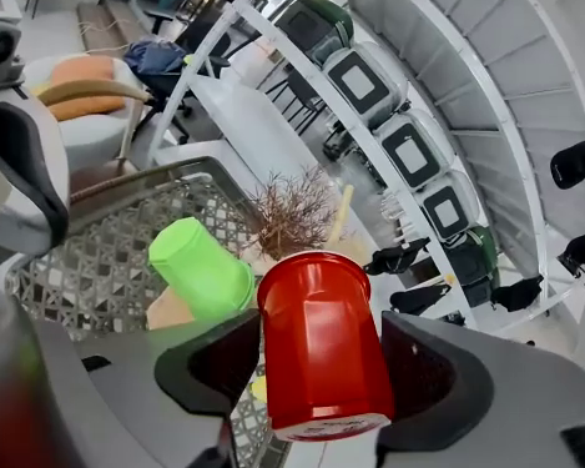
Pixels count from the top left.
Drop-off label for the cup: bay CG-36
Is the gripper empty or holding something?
Holding something
what depth is the green cup at x=200, y=268 at
Measure in m.
Maybe 0.138 m.
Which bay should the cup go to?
The cup should go to bay CG-36.
Give me the range from the camera to the red cup at x=322, y=335. Measure in m.
Its depth is about 0.073 m.
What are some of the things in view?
Two cups, a patterned basket or tray, dry twigs, a chair with a cushion, bins on a shelf
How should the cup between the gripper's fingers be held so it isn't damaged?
Grip it gently around its sides so the thin wall doesn't get crushed.
